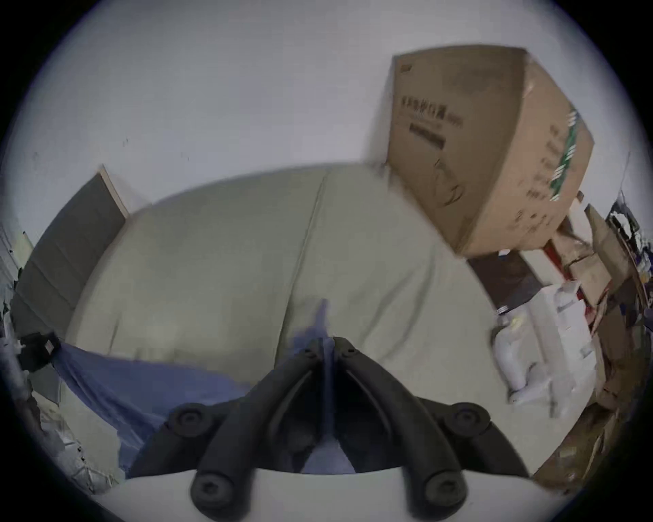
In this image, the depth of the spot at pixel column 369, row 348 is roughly 0.293 m.
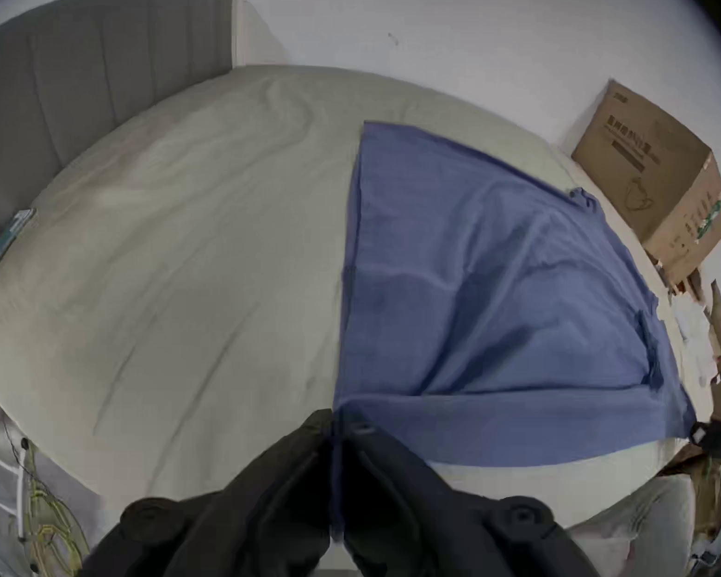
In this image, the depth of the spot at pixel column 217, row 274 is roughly 0.170 m.
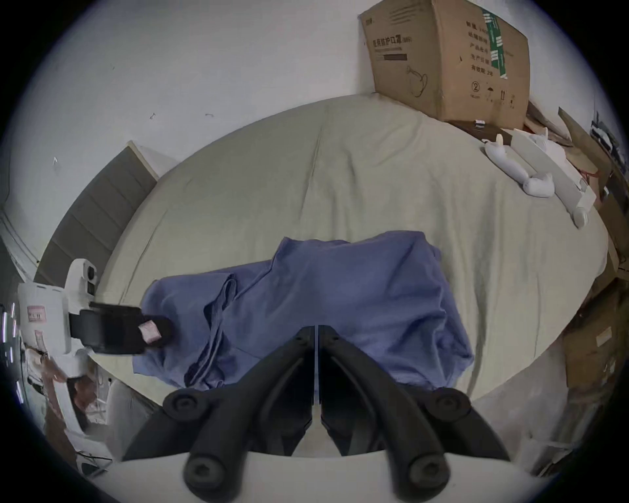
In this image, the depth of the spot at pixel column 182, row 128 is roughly 0.757 m.
